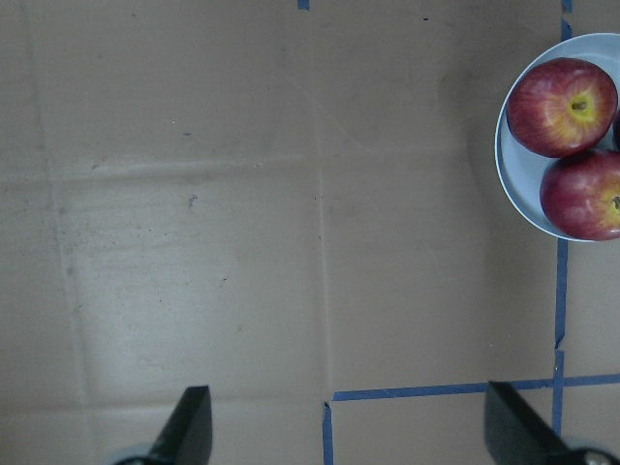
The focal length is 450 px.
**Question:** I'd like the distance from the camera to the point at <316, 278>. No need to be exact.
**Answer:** Approximately 43 cm.

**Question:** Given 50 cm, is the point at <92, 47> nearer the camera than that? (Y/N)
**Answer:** Y.

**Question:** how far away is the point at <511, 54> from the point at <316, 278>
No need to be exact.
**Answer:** Approximately 27 cm.

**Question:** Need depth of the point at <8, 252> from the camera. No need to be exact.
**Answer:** Approximately 42 cm.

